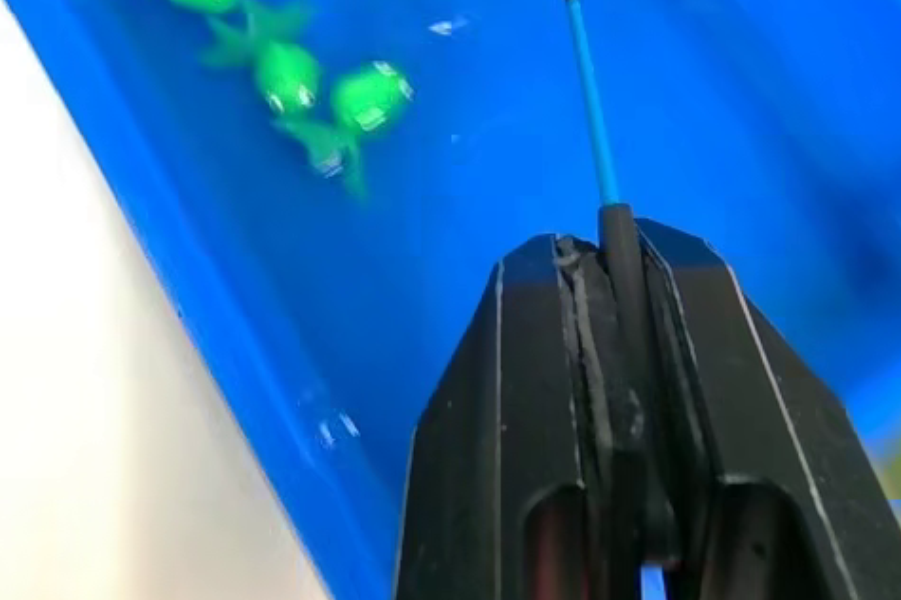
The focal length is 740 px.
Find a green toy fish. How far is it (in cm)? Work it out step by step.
Pixel: (372, 97)
Endpoints: (314, 166), (402, 78)
Apparent size = √((402 - 314)² + (166 - 78)²) = 124 px
Physical size ≈ 3.4 cm
Distance = focal length × physical size / apparent size = 740 × 3.4 / 124 = 20.3 cm
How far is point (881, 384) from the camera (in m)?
0.165
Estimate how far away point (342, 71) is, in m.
0.210
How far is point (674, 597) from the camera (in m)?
0.066
